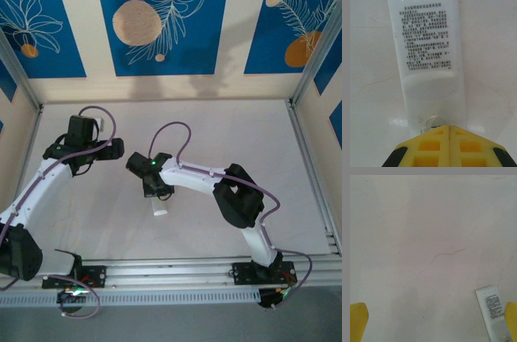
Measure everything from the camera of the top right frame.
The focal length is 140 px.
Compared with the jaws, the remote control at 431,87 is off to the left.
From the viewpoint of this photo, the remote control at 431,87 is 4.0 inches away.
To aim directly at the remote control at 431,87, the end effector must shift, in its own camera frame, up.
